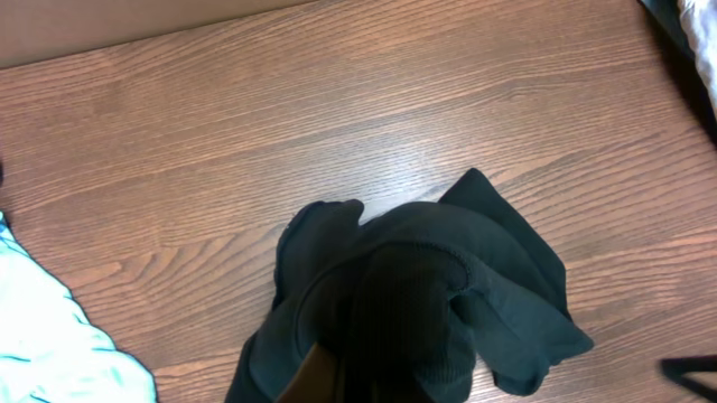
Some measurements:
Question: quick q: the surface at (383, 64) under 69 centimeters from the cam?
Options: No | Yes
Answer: Yes

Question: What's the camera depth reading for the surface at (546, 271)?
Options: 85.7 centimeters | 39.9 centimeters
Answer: 39.9 centimeters

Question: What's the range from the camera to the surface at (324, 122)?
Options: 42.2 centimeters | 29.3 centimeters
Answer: 42.2 centimeters

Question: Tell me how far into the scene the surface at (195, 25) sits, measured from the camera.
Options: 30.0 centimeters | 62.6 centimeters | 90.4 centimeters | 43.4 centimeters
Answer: 43.4 centimeters

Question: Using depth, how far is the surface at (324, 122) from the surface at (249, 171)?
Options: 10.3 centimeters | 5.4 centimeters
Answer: 10.3 centimeters

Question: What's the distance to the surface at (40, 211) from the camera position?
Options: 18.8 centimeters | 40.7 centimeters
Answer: 40.7 centimeters

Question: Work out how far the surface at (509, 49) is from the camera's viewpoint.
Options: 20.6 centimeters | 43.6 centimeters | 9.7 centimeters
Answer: 43.6 centimeters

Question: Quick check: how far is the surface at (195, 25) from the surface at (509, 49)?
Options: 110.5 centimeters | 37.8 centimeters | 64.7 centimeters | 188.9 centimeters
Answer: 37.8 centimeters

